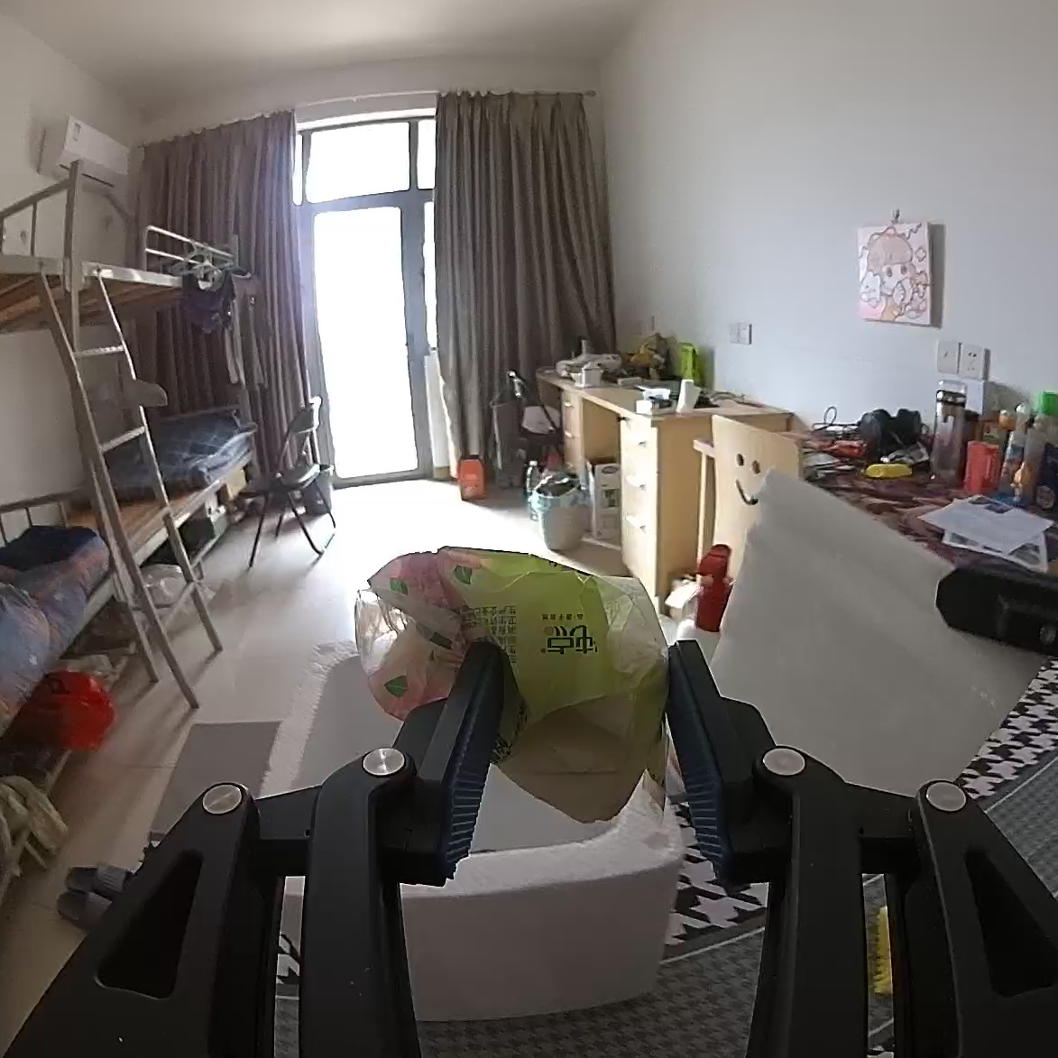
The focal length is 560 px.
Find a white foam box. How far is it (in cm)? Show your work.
Location: (604, 477)
Opposite edges: (604, 463), (604, 540)
Size in the image = 540 - 463 = 77 px
True size ≈ 37.1 cm
Depth = focal length · true size / size in the image = 560 · 37.1 / 77 = 269.8 cm
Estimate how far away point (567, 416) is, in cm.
295.3
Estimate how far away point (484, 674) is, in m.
0.104
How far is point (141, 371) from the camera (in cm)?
282.5
